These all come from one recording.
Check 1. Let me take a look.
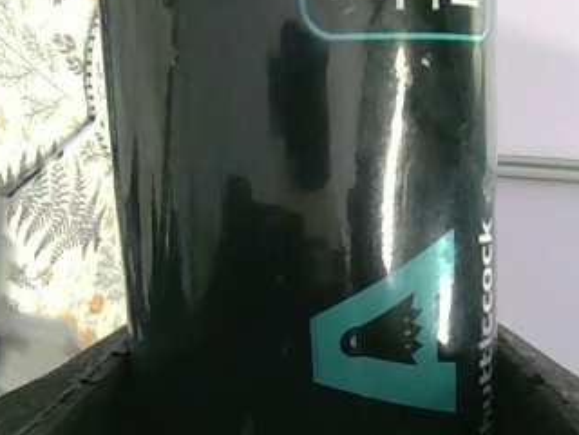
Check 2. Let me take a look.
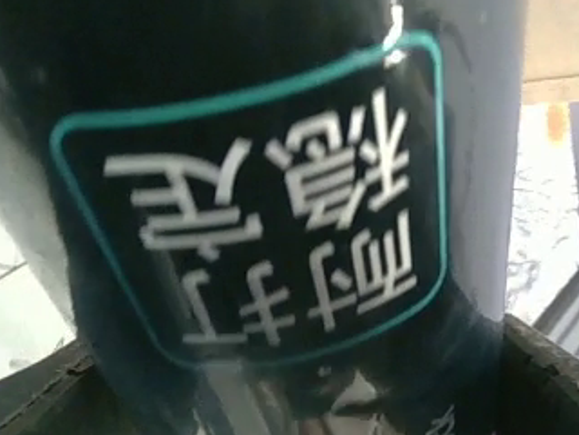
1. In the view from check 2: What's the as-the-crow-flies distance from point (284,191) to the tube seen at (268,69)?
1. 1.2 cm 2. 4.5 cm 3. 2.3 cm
1. 1.2 cm
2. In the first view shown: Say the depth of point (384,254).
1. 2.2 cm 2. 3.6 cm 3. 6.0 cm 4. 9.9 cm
4. 9.9 cm
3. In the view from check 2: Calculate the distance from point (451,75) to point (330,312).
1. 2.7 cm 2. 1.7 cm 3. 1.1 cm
1. 2.7 cm
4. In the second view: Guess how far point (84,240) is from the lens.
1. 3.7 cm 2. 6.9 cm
2. 6.9 cm
